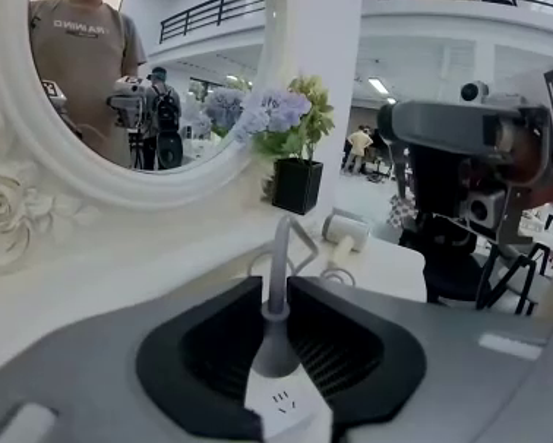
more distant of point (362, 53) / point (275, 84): point (362, 53)
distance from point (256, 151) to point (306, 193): 156 mm
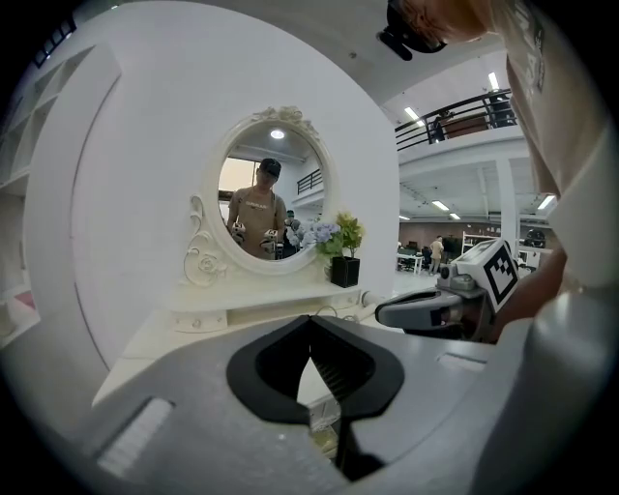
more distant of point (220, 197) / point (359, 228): point (359, 228)
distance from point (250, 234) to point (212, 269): 186 mm
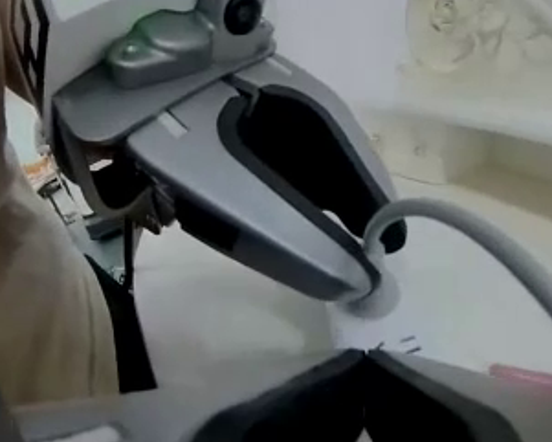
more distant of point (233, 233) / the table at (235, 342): the table at (235, 342)
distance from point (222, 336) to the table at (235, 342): 13 mm
